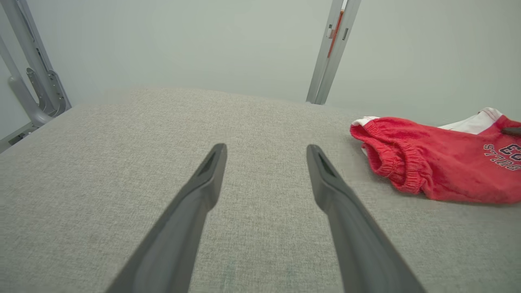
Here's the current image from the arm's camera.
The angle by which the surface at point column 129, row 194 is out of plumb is 90 degrees.
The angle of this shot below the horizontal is 41 degrees.
